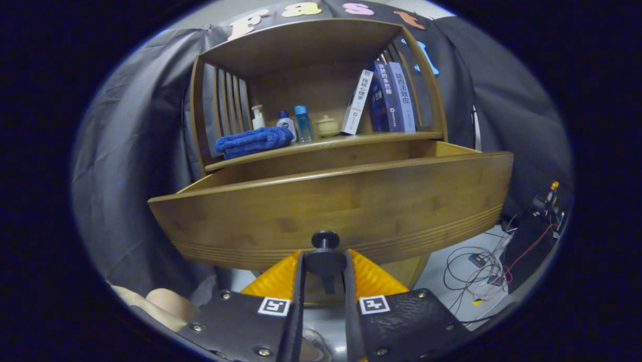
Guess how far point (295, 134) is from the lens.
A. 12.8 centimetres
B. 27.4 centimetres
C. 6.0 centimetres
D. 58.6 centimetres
D. 58.6 centimetres

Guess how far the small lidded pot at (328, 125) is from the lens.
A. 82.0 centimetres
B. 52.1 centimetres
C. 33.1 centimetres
B. 52.1 centimetres

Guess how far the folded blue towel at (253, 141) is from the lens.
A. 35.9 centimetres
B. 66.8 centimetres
A. 35.9 centimetres

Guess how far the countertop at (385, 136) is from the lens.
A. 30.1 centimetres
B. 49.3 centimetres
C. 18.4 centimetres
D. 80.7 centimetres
A. 30.1 centimetres

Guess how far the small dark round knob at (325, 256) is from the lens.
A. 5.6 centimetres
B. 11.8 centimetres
B. 11.8 centimetres

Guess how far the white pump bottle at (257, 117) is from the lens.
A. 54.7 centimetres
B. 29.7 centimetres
A. 54.7 centimetres

